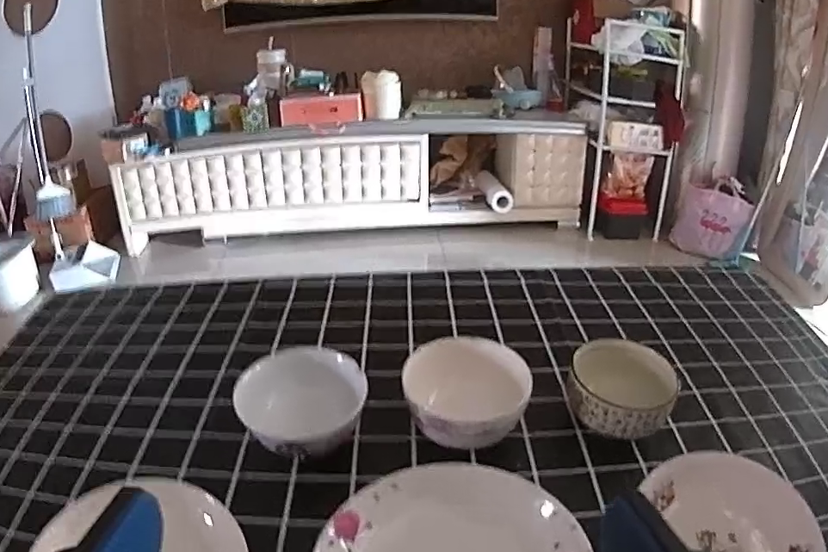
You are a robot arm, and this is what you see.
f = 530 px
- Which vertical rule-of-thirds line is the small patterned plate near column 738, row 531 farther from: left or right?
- Left.
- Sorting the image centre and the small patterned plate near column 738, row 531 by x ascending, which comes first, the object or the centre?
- The centre.
